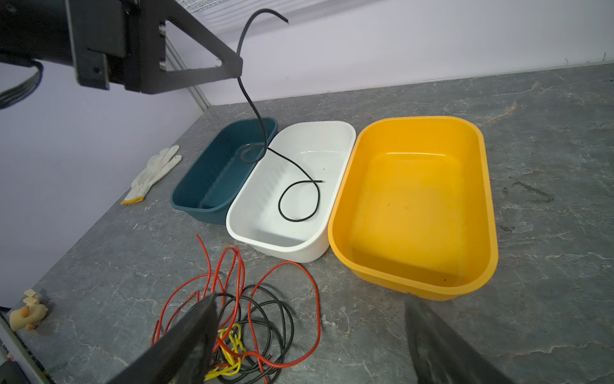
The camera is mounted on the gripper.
1. Could you estimate how far the orange plastic tub near (412, 234) is from the camera?
28.9 centimetres
2. Is the white bin near (316, 143) inside 20 centimetres of the manipulator's finger tips?
No
3. How far do the fingertips need to slide left or right to match up with the orange plastic tub near (412, 234)?
Right: 14.0 centimetres
